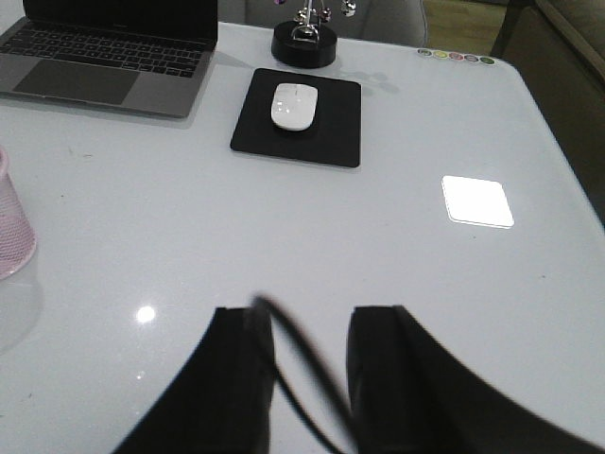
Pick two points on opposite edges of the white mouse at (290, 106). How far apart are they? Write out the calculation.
Actual size ≈ 5.6 cm
Edges: (272, 103), (314, 110)
Size in the image = √((314 − 272)² + (110 − 103)²) = 43 px
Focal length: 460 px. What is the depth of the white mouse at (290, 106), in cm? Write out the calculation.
Distance from the camera = focal length × actual size ÷ size in the image = 460 × 5.6 ÷ 43 = 59.9 cm
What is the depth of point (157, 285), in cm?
42.7
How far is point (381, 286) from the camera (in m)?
0.453
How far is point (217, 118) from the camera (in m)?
0.617
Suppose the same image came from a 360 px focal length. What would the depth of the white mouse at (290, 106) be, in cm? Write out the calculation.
Distance from the camera = focal length × actual size ÷ size in the image = 360 × 5.6 ÷ 43 = 46.9 cm
